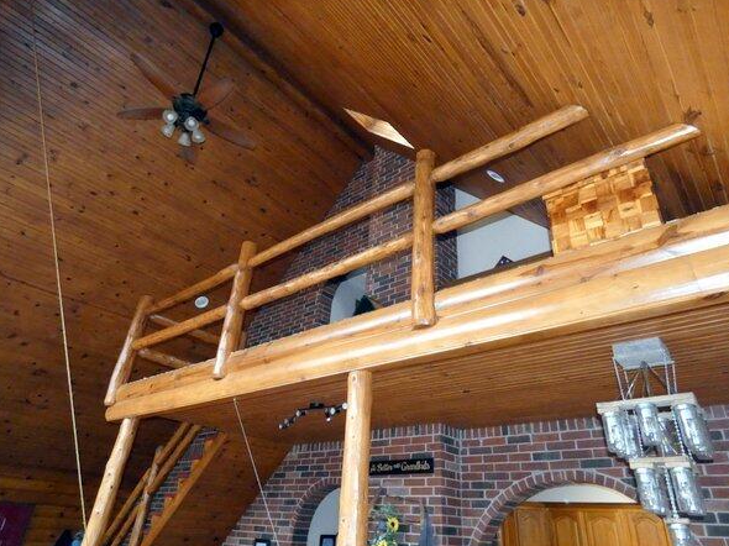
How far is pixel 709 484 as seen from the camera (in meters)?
3.76

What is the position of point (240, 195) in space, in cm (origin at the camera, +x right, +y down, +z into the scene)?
(-180, -112, 727)

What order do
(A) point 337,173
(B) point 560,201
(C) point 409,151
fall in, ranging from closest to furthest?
(B) point 560,201, (C) point 409,151, (A) point 337,173

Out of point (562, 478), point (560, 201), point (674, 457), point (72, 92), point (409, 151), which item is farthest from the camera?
point (409, 151)

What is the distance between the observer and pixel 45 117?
5552 millimetres

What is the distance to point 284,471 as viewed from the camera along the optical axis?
653 cm

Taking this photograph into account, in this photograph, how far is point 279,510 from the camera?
6.32 meters

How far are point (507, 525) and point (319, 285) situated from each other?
14.1ft

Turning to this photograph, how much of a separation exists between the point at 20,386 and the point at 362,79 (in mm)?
5831

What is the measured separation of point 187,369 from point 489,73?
3.51 m

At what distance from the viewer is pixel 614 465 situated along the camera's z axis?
13.7ft

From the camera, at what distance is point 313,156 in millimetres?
7661

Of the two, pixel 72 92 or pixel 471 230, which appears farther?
pixel 471 230

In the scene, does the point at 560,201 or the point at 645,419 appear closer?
the point at 645,419

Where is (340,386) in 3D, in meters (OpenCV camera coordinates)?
(-0.18, 0.87, 3.81)

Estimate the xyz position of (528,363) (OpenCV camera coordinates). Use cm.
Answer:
(107, 60, 323)

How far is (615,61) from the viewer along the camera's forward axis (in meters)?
2.72

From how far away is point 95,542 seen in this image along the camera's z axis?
452 cm

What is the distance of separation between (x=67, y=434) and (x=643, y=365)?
7526 mm

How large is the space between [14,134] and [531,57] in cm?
538

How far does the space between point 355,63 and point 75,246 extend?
13.5 ft

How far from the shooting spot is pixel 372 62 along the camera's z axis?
4.53 metres

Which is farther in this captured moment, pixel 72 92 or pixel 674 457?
pixel 72 92
